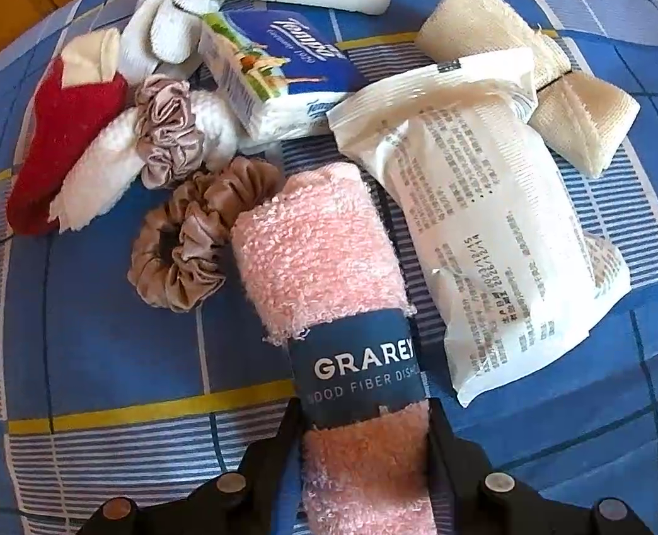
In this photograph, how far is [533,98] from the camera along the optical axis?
14.2 cm

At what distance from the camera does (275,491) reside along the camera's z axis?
70 millimetres

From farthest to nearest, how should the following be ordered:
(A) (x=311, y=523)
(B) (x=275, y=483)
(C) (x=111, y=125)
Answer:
(C) (x=111, y=125), (A) (x=311, y=523), (B) (x=275, y=483)

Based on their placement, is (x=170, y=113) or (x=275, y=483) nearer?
(x=275, y=483)

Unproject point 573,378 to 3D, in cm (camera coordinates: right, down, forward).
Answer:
(9.7, 4.3, 12.8)

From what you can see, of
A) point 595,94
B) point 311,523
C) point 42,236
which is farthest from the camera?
point 42,236

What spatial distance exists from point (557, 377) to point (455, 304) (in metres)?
0.06

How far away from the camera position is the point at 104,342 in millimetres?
157

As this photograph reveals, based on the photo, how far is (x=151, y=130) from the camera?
0.15 meters

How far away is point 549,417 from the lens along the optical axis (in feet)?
0.41

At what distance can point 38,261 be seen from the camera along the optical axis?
0.582 ft

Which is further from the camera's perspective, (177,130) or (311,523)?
(177,130)

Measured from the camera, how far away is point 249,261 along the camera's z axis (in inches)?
4.32

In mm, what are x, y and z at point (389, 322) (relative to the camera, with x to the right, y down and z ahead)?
(16, 15, 103)

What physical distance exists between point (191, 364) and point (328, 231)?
3.35 inches

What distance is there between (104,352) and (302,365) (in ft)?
0.37

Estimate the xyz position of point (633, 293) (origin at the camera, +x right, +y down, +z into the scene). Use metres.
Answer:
(0.135, 0.008, 0.134)

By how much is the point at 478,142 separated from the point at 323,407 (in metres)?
0.10

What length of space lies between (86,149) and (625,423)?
0.28m

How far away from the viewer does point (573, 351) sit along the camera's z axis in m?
0.13

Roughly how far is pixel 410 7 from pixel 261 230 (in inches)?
7.23

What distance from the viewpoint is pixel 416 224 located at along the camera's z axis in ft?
0.43

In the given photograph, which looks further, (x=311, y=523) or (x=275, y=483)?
(x=311, y=523)
